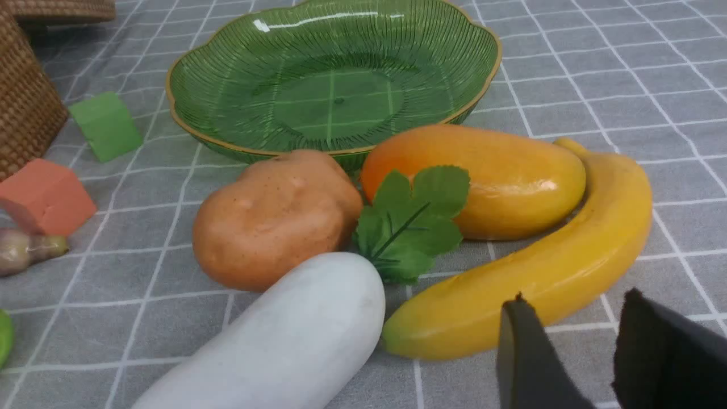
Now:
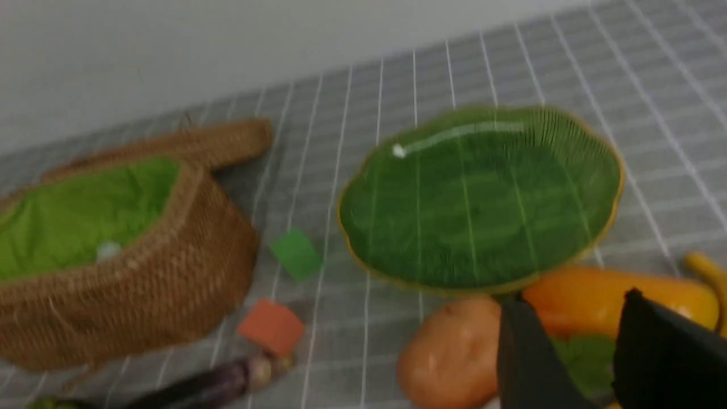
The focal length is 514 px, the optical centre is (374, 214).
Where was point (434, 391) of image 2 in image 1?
[237, 243]
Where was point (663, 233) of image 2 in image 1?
[534, 130]
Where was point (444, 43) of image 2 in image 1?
out of view
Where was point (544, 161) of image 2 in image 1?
[422, 60]
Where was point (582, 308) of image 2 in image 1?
[435, 161]
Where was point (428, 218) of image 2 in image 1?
[283, 105]
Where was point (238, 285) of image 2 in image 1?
[21, 152]
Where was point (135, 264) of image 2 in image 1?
out of view
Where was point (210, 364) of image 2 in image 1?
out of view
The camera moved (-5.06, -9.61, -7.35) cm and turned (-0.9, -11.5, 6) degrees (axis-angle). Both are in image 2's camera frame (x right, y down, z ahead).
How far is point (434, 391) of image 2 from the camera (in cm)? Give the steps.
Match in image 1: (237, 243)
Lens distortion: small
Without the rotation = (237, 243) rotated by (0.9, 11.5, -6) degrees = (346, 243)
Disparity in y = 243 - 391 = -148 px
Pixels from centre = 243 - 214 = 29 px
Depth = (focal length · move down - pixels from centre · move ahead) / disparity = (514 · (-9.61) - 29 · (-7.35)) / (-148) = (-4939.54 - (-213.15)) / (-148) = -4726.39 / (-148) = 31.9 cm
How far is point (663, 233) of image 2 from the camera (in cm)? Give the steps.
Match in image 1: (534, 130)
Lens distortion: small
Without the rotation = (534, 130) rotated by (0.9, 11.5, -6) degrees = (646, 90)
Disparity in y = 90 - 233 = -143 px
Pixels from centre = 90 - 214 = -124 px
Depth = (focal length · move down - pixels from centre · move ahead) / disparity = (514 · (-9.61) - (-124) · (-7.35)) / (-143) = (-4939.54 - 911.4) / (-143) = -5850.94 / (-143) = 40.9 cm
